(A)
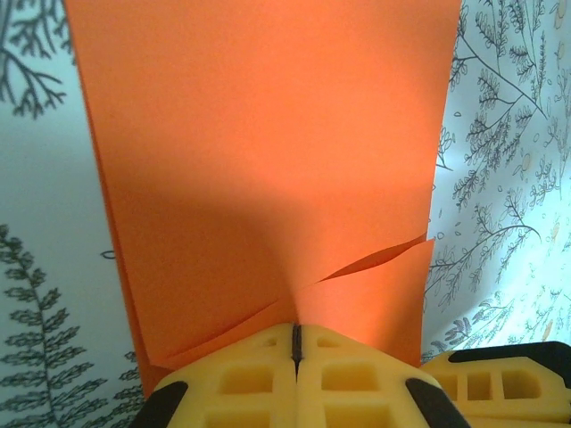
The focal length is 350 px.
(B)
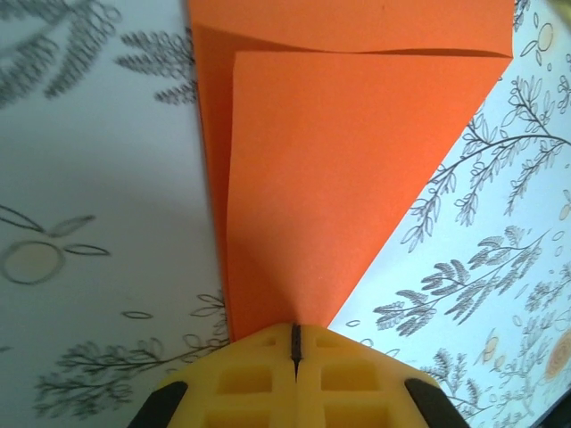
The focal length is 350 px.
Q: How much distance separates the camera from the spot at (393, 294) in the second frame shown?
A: 0.114 m.
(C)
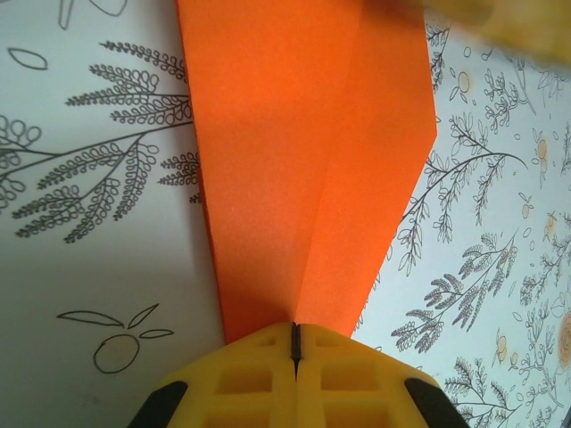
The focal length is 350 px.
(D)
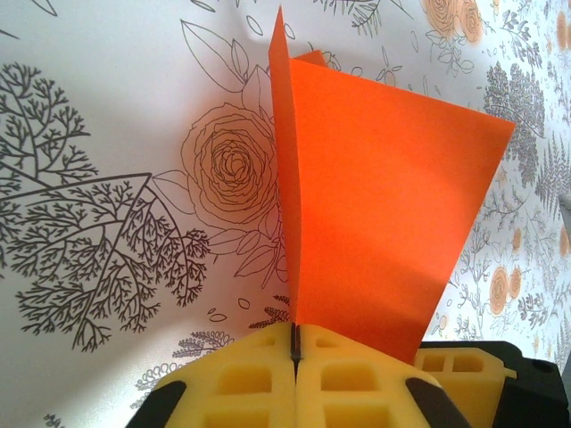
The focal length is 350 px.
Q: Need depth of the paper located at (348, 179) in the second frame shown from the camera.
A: 0.088 m.
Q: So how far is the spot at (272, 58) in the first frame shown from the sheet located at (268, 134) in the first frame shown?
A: 0.015 m.
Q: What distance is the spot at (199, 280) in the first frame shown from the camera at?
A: 0.073 m.
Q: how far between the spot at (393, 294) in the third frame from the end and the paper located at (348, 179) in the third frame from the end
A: 0.047 m.
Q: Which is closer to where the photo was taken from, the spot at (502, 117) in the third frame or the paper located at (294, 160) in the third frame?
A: The paper located at (294, 160) in the third frame.
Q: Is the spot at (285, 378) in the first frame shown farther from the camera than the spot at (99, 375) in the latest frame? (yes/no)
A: No.
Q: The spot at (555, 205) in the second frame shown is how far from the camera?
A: 0.160 m.
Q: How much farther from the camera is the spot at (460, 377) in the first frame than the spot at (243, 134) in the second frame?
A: 0.050 m.
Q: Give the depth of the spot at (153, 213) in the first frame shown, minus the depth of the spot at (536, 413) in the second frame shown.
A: -0.172 m.
